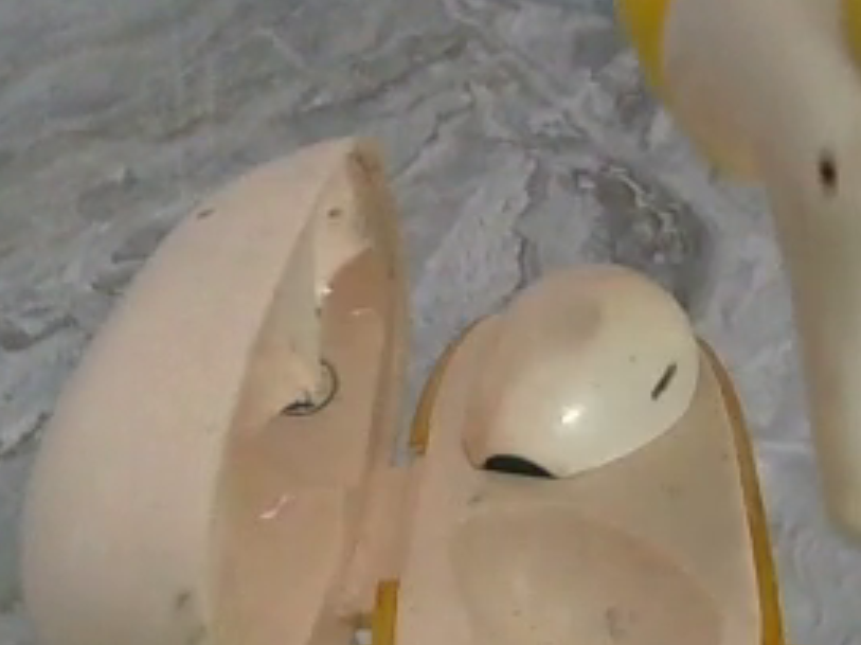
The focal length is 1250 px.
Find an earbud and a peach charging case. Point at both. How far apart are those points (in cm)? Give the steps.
Earbud: at (589, 373), depth ≈ 8.0 cm
Peach charging case: at (554, 579), depth ≈ 7.1 cm
Gap in the image plane ≈ 1.1 cm
Depth gap = 8.0 - 7.1 = 0.9 cm
Straight-line distance = sqrt(gap in the image plane^2 + depth gap^2) = sqrt(1.1^2 + 0.9^2) = 1.4 cm
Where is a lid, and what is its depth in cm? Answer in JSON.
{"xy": [223, 424], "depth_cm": 5.7}
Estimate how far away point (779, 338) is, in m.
0.449
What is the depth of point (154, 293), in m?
0.067
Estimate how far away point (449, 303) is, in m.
0.452
